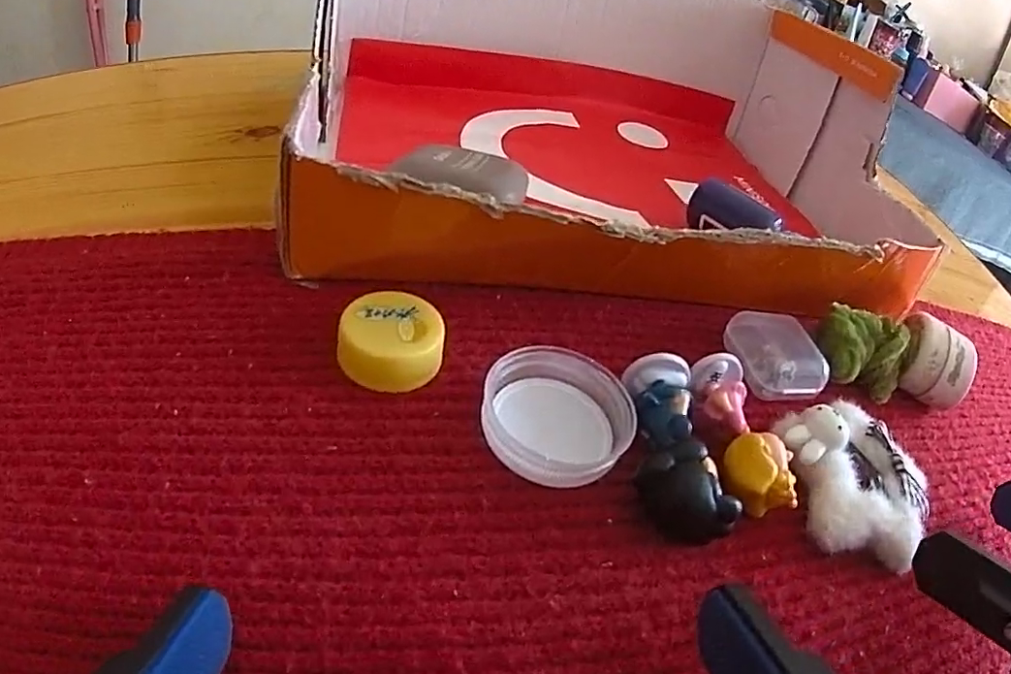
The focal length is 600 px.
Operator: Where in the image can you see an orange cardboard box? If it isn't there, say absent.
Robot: (559, 244)
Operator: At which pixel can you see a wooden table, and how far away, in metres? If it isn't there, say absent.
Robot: (75, 138), 0.253 m
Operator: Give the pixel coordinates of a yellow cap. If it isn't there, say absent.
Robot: (392, 341)
